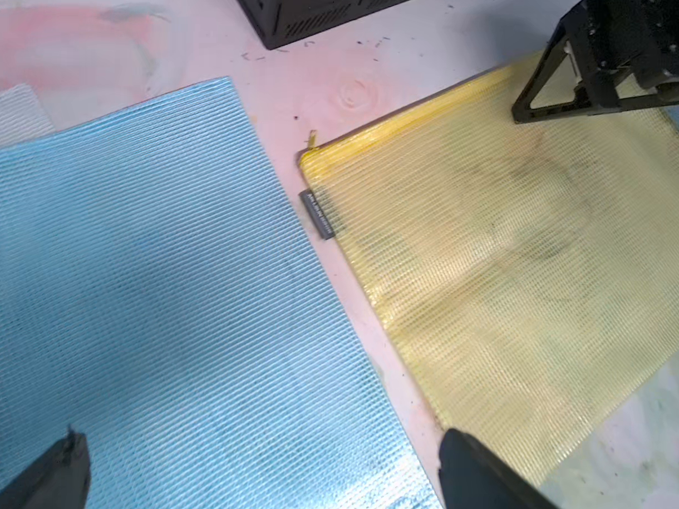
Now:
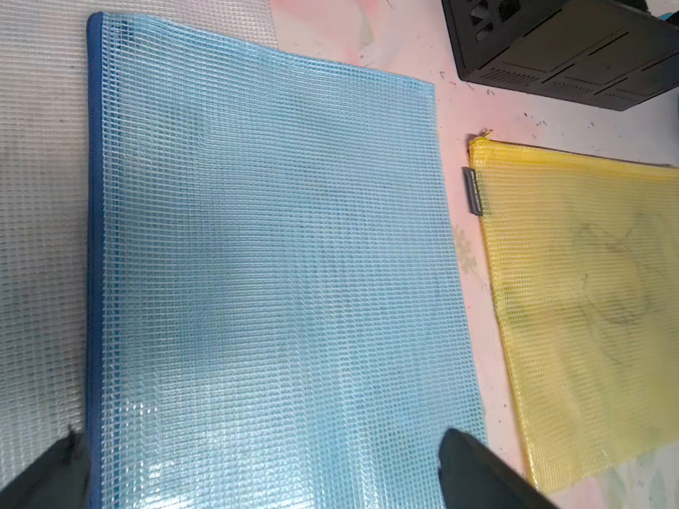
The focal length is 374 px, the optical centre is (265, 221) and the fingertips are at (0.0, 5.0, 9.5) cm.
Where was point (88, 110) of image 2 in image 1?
out of view
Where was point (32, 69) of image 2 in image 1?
out of view
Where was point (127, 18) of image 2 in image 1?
out of view
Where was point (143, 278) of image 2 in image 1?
out of view
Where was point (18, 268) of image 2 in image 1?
out of view
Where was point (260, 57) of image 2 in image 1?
[33, 151]
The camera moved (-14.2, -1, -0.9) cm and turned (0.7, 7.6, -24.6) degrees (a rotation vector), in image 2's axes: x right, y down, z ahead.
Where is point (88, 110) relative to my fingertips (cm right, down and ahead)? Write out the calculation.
Match in image 1: out of view, so can't triangulate
Estimated depth ~ 18.5 cm
Right of the camera ~ -8.8 cm
Down from the camera ~ -5.2 cm
From the fingertips = (right, down, depth) - fingertips = (-8.8, -5.2, 18.5) - (0.0, 5.0, 9.5) = (-8.8, -10.2, 9.0) cm
Is that point where the fingertips would close? no
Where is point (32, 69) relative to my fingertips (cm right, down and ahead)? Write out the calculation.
Match in image 1: out of view, so can't triangulate
Estimated depth ~ 17.8 cm
Right of the camera ~ -11.1 cm
Down from the camera ~ -6.8 cm
From the fingertips = (right, down, depth) - fingertips = (-11.1, -6.8, 17.8) - (0.0, 5.0, 9.5) = (-11.1, -11.8, 8.3) cm
Is that point where the fingertips would close? no
